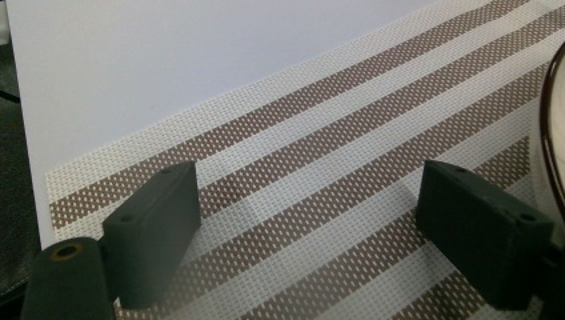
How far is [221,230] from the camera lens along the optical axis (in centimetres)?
10.2

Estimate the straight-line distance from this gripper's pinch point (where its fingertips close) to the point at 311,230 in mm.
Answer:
21

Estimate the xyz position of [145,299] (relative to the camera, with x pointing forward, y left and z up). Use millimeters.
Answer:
(63, 30, -31)

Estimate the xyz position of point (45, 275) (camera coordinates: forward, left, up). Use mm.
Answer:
(52, 43, -21)

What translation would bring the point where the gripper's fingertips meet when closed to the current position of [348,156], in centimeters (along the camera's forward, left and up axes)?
(0.2, -1.7, 0.8)

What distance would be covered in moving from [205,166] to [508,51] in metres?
0.153

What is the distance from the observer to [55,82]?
138mm

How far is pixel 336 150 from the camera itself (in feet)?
0.381

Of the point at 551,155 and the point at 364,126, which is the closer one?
the point at 551,155

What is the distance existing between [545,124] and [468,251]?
44 mm

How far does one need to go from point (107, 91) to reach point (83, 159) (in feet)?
0.119

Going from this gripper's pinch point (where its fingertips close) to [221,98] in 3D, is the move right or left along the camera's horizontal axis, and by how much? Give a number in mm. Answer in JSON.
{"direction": "left", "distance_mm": 36}

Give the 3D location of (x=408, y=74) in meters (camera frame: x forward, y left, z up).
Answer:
(0.135, -0.059, 0.040)

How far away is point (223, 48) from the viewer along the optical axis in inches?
5.76

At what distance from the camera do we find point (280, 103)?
0.128 metres

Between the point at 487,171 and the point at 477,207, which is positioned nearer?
the point at 477,207

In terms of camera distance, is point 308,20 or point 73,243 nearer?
point 73,243

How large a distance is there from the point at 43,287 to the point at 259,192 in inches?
2.66

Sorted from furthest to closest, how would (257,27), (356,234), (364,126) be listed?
(257,27) > (364,126) > (356,234)

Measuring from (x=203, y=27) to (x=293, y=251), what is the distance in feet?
0.413

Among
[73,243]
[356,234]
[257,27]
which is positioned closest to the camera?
[73,243]

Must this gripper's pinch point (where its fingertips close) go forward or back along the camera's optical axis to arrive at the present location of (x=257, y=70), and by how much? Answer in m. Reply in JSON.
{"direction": "forward", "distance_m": 0.026}

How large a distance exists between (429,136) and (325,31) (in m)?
0.076

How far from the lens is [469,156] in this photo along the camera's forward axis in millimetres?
113

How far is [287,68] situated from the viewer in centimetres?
13.8

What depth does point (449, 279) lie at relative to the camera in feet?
0.303

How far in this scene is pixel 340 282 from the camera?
93 millimetres
